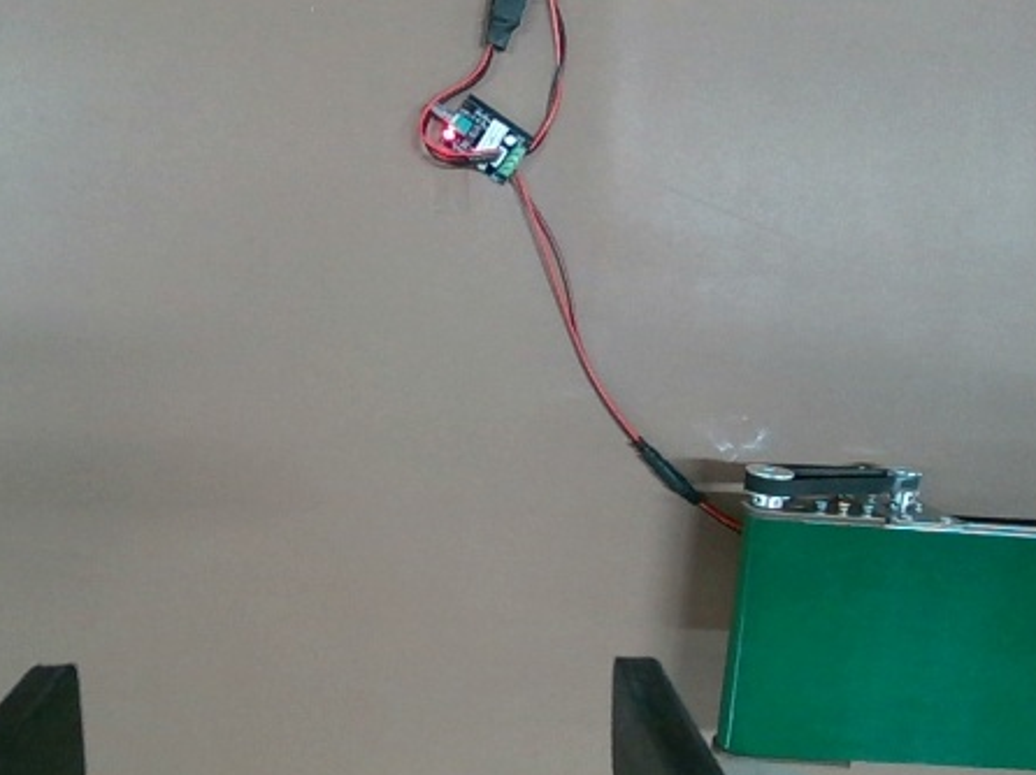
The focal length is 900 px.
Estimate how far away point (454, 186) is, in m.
0.567
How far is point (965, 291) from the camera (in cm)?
58.7
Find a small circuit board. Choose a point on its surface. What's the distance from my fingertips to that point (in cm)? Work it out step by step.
Where the fingertips would meet: at (352, 681), depth: about 16.4 cm
Small circuit board: at (477, 124), depth: about 55.0 cm
Ahead = object depth - fingertip depth = 55.0 - 16.4 = 38.6 cm
Right of the fingertips: about 5.2 cm
Down from the fingertips: about -19.6 cm
Distance = sqrt(ahead^2 + right^2 + down^2) = sqrt(38.6^2 + 5.2^2 + (-19.6)^2) = 43.6 cm
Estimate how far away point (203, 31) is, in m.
0.549
